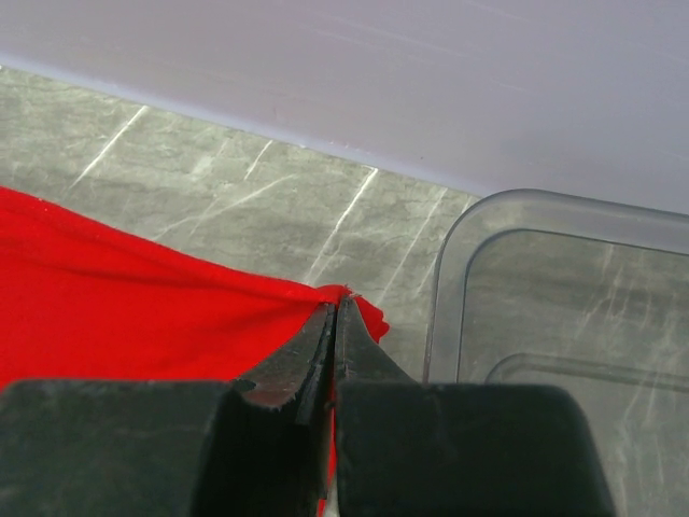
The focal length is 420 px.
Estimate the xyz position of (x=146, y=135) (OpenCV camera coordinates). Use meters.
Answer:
(-0.127, -0.075, 0.259)

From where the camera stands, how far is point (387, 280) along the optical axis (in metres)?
0.253

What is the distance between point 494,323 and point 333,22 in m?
0.183

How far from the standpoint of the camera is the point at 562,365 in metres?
0.250

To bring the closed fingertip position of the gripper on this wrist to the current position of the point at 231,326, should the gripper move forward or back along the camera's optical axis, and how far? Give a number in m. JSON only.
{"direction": "forward", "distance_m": 0.077}

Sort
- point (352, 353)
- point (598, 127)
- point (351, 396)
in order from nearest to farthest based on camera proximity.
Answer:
point (351, 396) → point (352, 353) → point (598, 127)

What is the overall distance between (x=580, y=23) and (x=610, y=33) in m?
0.012

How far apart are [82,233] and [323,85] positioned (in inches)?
5.86

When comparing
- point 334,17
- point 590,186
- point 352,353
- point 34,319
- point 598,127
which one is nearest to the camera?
point 352,353

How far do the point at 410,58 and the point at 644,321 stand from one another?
0.711ft

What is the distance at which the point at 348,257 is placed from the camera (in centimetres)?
25.4

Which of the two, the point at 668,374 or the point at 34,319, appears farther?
the point at 668,374

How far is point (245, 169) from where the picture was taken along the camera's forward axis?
0.261m

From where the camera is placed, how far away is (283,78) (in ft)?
0.719

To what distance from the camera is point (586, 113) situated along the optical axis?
0.191 meters

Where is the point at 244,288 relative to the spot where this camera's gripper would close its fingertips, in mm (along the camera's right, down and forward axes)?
(-52, -2, 75)

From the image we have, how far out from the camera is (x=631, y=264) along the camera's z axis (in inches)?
10.67

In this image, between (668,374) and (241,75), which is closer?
(241,75)

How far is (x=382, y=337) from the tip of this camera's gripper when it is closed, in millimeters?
102

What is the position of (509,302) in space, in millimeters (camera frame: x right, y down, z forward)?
(95, 28, 257)

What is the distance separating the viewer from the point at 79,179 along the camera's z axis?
24.9cm

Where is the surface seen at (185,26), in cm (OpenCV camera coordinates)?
(-7.9, -10.9, 19.9)

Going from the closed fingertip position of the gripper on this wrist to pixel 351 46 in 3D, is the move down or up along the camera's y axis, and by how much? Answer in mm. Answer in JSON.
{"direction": "up", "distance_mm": 111}

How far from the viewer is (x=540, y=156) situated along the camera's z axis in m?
0.231

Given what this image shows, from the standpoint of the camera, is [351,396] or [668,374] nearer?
[351,396]

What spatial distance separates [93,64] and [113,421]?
0.941ft
